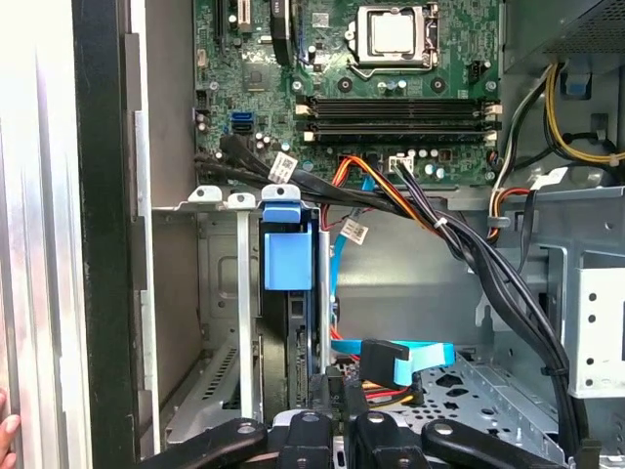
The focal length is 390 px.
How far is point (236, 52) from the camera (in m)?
0.31
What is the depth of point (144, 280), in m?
0.17
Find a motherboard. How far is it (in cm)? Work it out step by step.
Position in the image: (319, 82)
Edge pixels: (195, 93), (498, 93)
Size in pixels = 498 − 195 = 303 px
Physical size ≈ 24.2 cm
Depth = focal length × physical size ÷ size in pixels = 390 × 24.2 ÷ 303 = 31.1 cm
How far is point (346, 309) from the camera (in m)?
0.34
